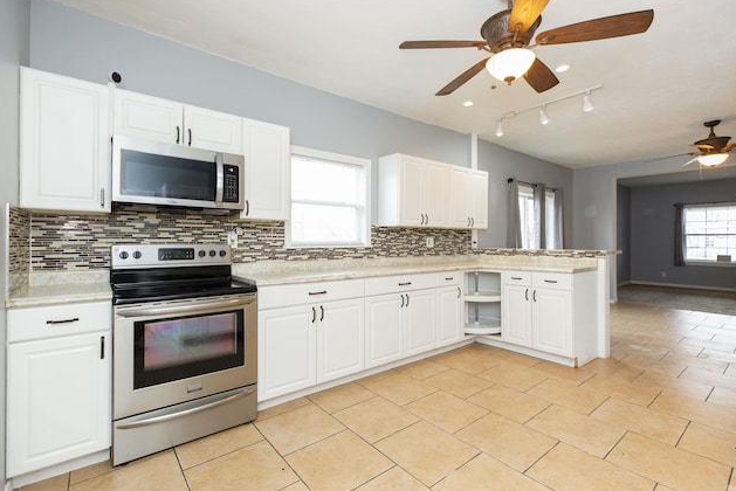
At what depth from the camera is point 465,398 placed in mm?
2773

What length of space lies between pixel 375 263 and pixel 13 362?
9.28ft

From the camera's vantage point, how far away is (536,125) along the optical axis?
184 inches

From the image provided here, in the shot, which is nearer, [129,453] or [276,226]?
[129,453]

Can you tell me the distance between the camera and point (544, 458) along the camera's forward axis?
2003 millimetres

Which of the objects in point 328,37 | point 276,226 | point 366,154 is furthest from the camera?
point 366,154

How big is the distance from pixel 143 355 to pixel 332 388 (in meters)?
1.45

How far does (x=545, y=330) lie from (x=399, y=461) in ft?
7.49

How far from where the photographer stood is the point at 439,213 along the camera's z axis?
13.8 ft

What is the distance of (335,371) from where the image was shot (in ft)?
9.51

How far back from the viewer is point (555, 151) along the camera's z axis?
6.00 m

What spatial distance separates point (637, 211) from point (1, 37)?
11852 mm

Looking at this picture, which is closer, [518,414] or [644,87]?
[518,414]

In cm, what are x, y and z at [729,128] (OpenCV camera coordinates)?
(468, -152, 471)

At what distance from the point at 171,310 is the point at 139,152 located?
0.98 meters

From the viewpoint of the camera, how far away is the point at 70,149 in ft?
6.89

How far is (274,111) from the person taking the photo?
3235 mm

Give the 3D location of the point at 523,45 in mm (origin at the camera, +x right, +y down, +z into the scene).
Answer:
(848, -1092, 1983)

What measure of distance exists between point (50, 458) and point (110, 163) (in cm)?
160

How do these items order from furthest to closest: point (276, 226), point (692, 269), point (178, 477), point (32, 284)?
1. point (692, 269)
2. point (276, 226)
3. point (32, 284)
4. point (178, 477)

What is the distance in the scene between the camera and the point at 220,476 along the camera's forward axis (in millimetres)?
1875

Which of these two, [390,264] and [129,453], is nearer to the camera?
[129,453]

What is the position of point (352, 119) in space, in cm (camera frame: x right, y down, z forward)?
(-16, -130, 378)
